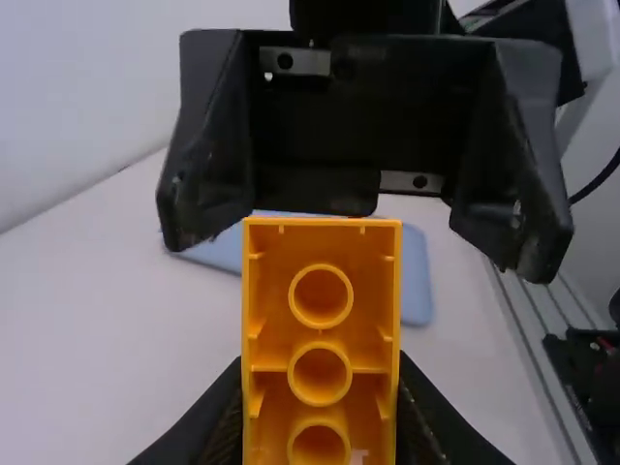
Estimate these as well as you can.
[request] Which one is deeper in the image, the surface at <535, 180> or the surface at <447, 271>?
[reply] the surface at <447, 271>
[request] At what distance from the camera does the surface at <511, 315> appear? A rough figure will do. Spell it out.
[reply] five hundred forty-five millimetres
[request] Tell me the distance from the camera to the surface at <235, 94>. A rough figure will do. Spell it out.
[reply] one hundred nineteen millimetres
